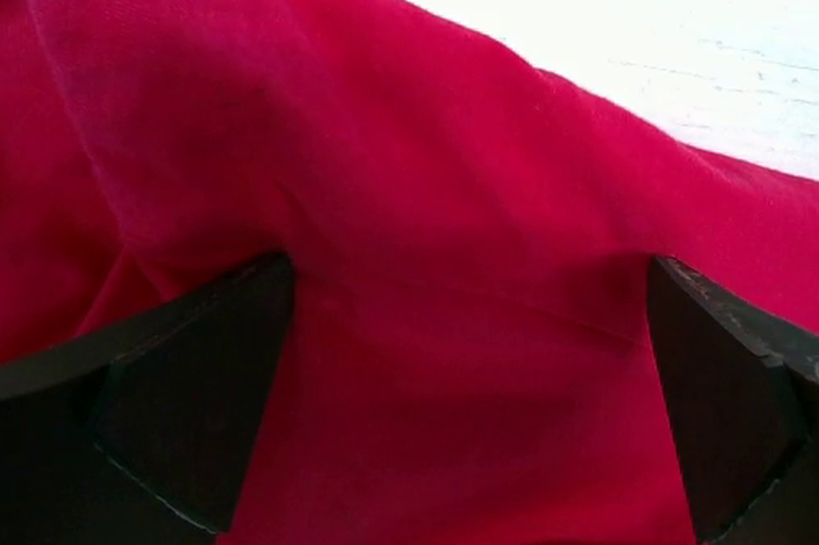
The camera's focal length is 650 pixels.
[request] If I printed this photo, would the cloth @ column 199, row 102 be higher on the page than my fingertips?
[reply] Yes.
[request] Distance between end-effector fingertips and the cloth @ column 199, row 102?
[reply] 6.7 centimeters.
